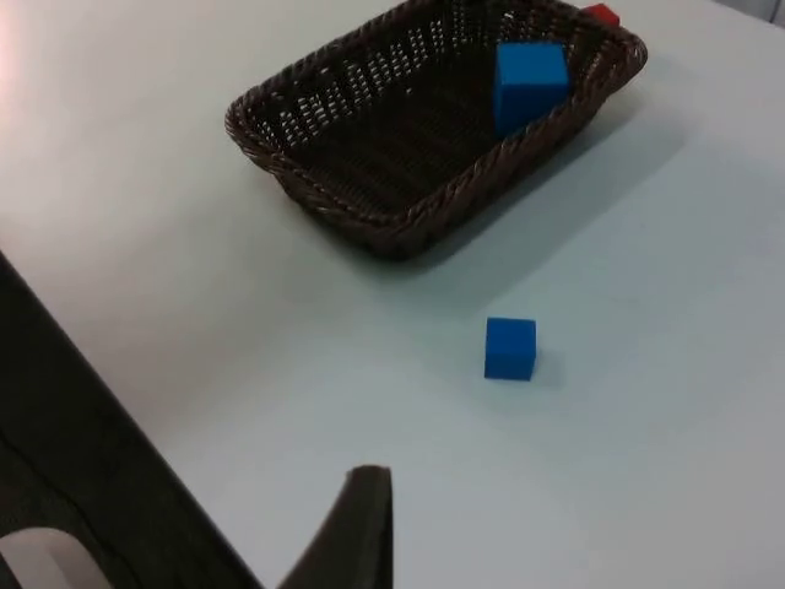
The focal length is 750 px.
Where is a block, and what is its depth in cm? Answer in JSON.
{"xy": [510, 338], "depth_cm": 44.5}
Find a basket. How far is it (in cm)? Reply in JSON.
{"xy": [372, 129], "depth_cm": 62.0}
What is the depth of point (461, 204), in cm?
50.2
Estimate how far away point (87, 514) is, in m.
1.251
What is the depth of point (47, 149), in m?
0.636
